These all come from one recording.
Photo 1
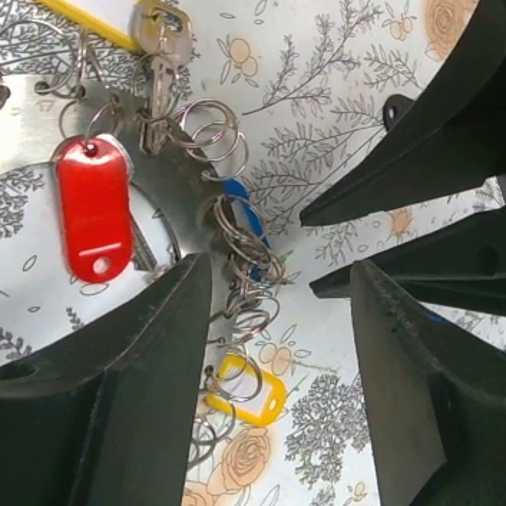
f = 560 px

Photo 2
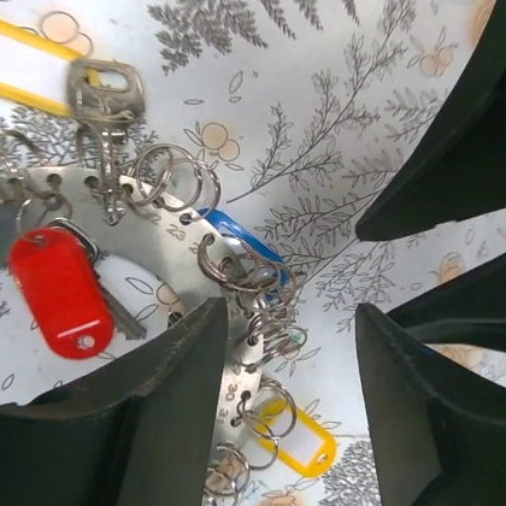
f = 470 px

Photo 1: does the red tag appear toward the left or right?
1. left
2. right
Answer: 1.
